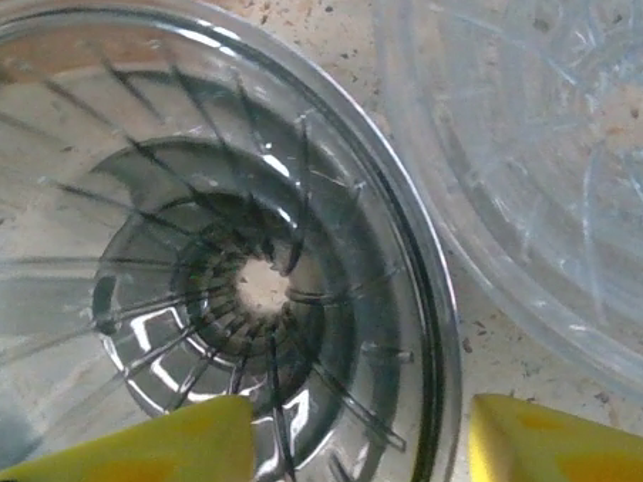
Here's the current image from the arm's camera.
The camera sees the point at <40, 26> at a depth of 0.088 m.
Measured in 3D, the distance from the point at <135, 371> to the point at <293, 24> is 0.105 m.
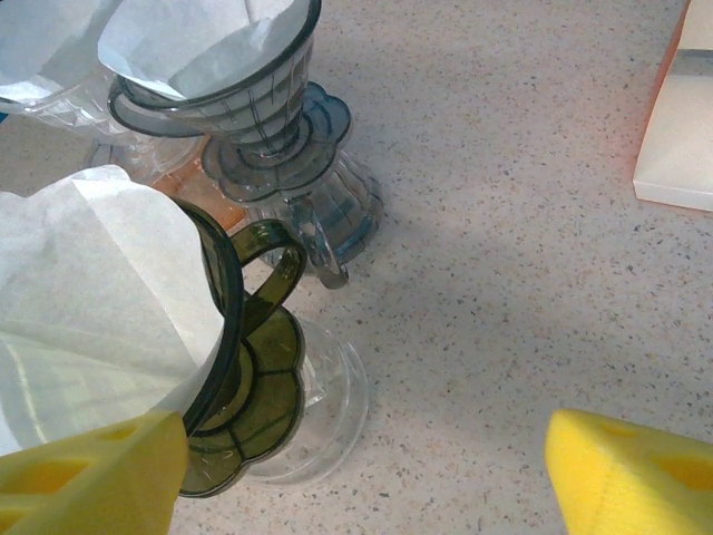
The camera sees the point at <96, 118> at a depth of 0.252 m.
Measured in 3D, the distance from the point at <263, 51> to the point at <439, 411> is 0.218 m.
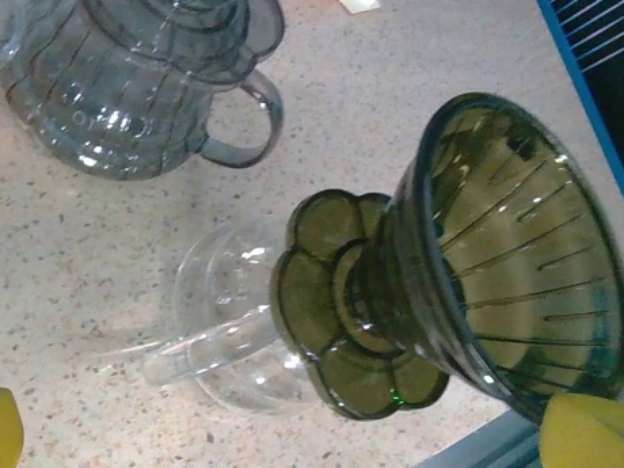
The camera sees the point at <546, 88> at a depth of 0.635 m.
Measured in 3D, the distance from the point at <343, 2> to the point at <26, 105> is 0.297 m.
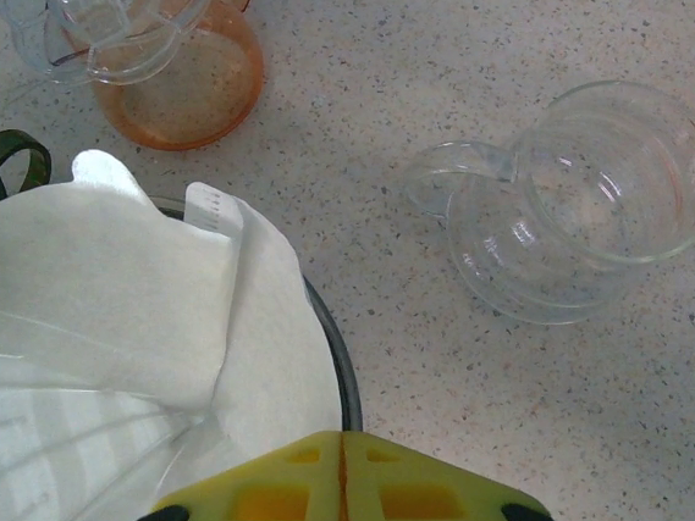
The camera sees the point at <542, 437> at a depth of 0.257 m.
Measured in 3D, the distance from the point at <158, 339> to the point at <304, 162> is 0.181 m.
